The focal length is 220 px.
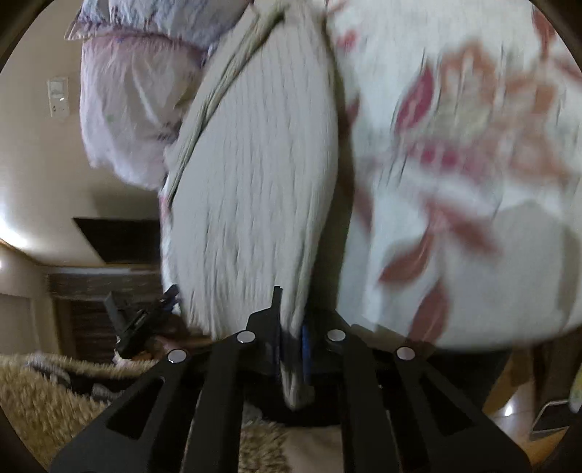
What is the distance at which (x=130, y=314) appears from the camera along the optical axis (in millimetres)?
311

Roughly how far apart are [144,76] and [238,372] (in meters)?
0.511

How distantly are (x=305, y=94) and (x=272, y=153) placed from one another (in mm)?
43

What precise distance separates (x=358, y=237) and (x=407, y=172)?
0.119 ft

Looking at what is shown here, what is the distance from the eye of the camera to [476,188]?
5.4 cm

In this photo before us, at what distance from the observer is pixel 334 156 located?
9.8 cm

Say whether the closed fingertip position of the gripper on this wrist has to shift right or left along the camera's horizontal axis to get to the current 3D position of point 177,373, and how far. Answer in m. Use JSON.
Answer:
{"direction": "left", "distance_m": 0.038}

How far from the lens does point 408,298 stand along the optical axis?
0.078 metres

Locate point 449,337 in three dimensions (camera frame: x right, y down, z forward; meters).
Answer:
(0.060, 0.037, 0.062)

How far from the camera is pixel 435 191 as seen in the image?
0.222 ft

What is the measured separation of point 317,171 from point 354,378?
87mm

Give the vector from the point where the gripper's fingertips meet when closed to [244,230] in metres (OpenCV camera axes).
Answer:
(-0.035, -0.043, 0.034)

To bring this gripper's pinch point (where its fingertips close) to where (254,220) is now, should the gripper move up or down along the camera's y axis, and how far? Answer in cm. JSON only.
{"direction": "up", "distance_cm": 4.9}

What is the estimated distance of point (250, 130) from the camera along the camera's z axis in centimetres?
15.8

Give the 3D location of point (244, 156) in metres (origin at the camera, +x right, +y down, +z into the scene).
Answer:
(-0.036, -0.064, 0.165)

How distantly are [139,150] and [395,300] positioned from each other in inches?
25.12

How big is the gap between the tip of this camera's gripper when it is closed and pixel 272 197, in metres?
0.063

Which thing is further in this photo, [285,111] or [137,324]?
[137,324]

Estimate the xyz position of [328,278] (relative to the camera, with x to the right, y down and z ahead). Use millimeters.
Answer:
(19, 20, 111)

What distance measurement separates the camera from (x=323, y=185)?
9.9cm

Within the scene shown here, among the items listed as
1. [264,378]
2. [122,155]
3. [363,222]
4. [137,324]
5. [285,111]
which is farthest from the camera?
[122,155]

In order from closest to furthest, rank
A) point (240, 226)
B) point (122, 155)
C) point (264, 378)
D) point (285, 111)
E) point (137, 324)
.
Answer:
point (264, 378)
point (285, 111)
point (240, 226)
point (137, 324)
point (122, 155)

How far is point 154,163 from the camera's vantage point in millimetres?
515

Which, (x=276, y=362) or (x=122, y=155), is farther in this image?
(x=122, y=155)

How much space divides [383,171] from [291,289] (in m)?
0.066

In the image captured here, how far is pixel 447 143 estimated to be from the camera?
6.0 centimetres

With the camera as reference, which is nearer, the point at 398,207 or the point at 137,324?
the point at 398,207
